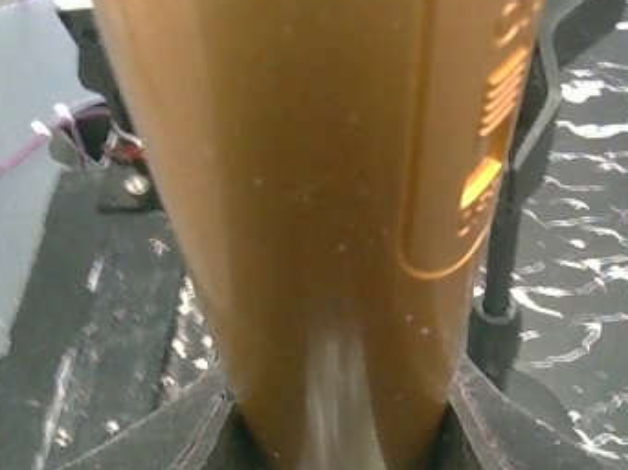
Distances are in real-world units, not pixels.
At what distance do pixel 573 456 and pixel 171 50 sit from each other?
0.212ft

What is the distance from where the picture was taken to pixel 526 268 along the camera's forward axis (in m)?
0.50

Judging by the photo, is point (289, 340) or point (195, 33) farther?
point (289, 340)

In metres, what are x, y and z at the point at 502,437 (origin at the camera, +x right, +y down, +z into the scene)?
(0.024, 0.026, 0.090)

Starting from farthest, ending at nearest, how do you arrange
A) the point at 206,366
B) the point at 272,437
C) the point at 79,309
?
the point at 79,309
the point at 206,366
the point at 272,437

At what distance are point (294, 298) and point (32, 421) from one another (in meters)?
0.46

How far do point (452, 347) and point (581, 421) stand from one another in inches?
14.49

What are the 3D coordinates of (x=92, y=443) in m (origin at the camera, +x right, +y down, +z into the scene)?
(-0.140, 0.133, 0.461)

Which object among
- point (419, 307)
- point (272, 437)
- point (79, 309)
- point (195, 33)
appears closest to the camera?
point (195, 33)

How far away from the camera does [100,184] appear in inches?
24.41

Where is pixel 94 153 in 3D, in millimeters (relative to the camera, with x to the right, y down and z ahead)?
(-194, -72, 653)

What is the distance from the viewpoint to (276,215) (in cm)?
6.4

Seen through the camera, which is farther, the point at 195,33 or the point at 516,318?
the point at 516,318

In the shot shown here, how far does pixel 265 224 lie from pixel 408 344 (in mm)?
27

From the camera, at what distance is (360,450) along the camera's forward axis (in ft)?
0.34

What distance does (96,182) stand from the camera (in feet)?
2.04

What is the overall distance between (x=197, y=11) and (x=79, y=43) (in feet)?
1.81

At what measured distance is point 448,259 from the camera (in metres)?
0.07

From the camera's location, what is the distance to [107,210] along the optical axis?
0.60 m

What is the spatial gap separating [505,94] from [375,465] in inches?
2.64

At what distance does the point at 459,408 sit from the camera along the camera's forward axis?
0.337 feet

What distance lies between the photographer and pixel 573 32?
181 mm

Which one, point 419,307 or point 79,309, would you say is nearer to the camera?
point 419,307
